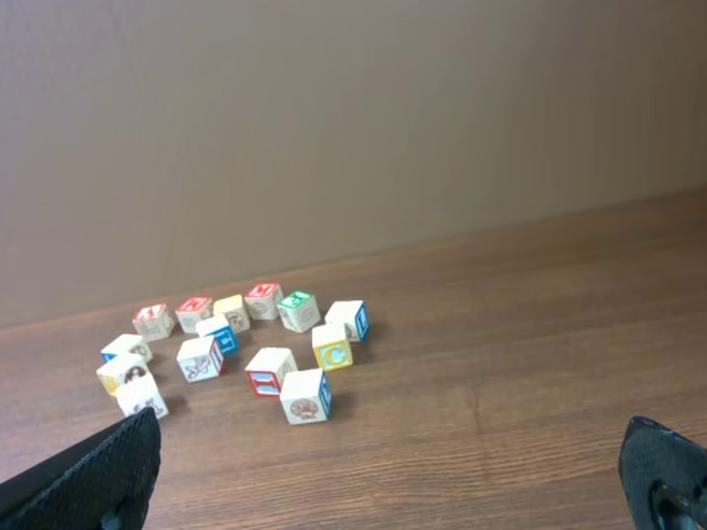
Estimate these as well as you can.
depth at the pale cube at (199, 358) (millimetres): 449
the pale cube at (199, 358) span across (millimetres): 38
